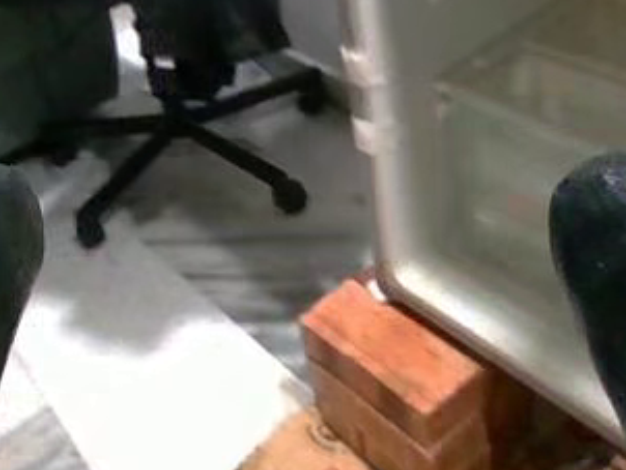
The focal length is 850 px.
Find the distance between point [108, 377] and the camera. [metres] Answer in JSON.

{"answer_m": 1.214}

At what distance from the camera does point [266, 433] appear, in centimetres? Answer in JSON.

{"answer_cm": 110.7}

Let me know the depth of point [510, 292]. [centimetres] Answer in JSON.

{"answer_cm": 91.2}

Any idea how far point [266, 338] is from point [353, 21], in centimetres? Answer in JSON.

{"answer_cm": 59.6}

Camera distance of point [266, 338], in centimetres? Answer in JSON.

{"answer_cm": 123.1}

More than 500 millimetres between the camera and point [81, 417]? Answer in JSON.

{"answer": true}

